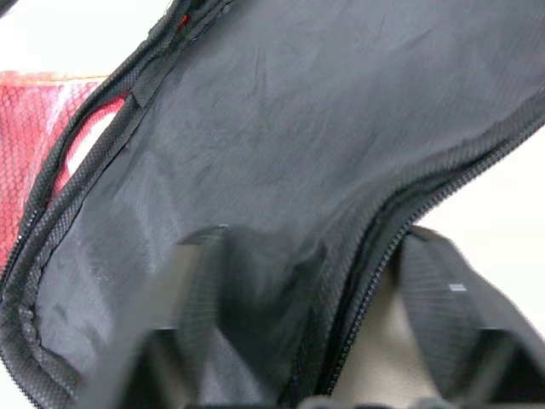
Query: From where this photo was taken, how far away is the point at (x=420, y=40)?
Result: approximately 0.108 metres
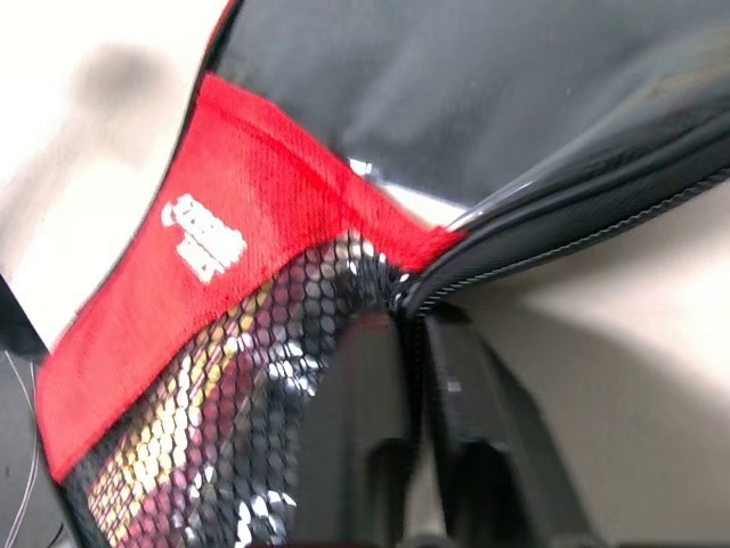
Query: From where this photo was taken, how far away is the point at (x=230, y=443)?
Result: approximately 0.102 metres
